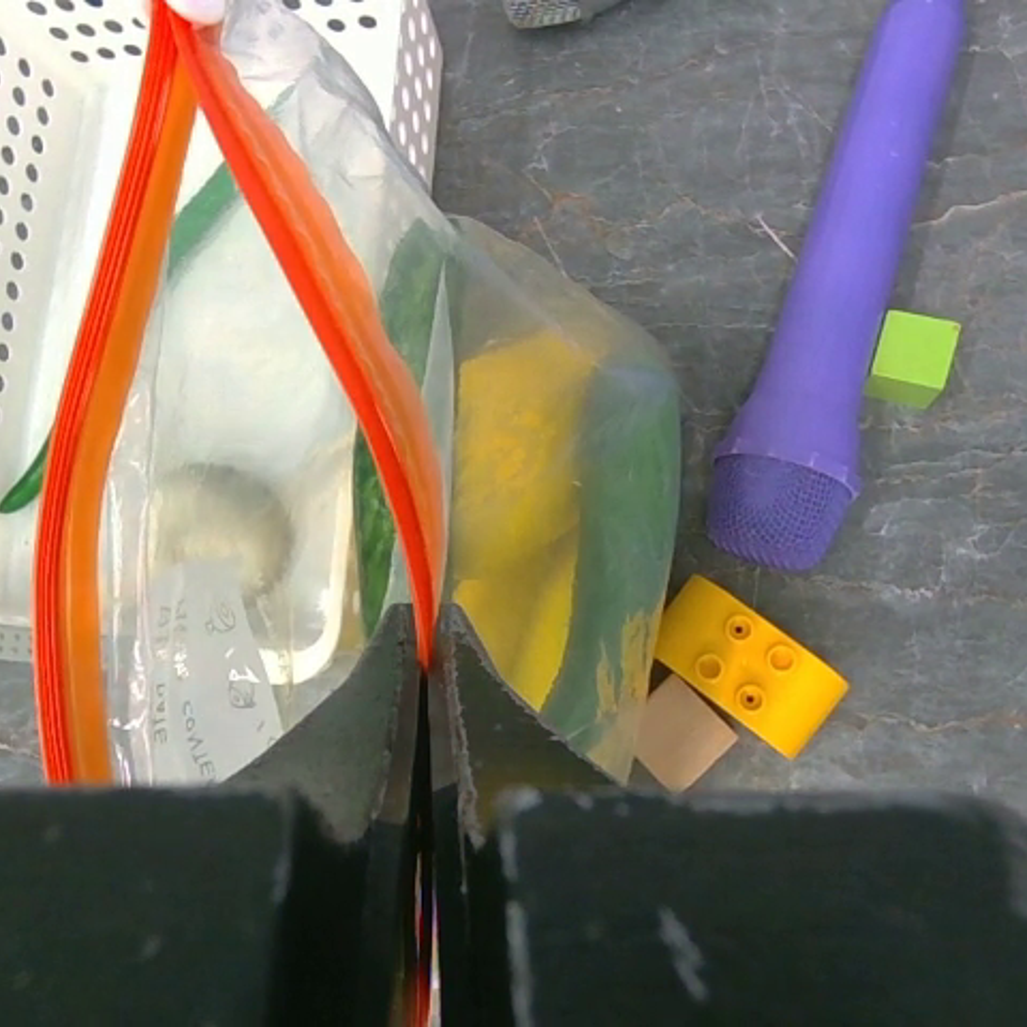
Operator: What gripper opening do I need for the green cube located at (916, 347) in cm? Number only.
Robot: 2.4
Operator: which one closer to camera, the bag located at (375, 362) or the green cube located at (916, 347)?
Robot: bag
